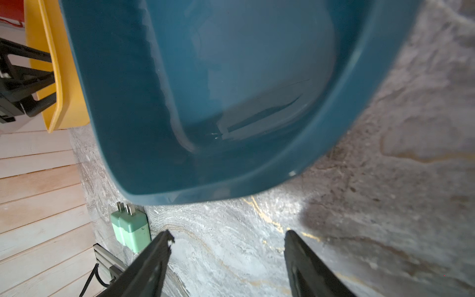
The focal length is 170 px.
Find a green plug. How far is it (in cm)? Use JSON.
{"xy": [132, 220], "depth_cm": 24.0}
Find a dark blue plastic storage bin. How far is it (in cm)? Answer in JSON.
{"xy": [226, 89], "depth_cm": 12.3}
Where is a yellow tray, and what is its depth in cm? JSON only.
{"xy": [66, 112], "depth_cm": 22.3}
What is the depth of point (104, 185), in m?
0.373
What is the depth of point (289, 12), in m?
0.090
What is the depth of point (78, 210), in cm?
56.4
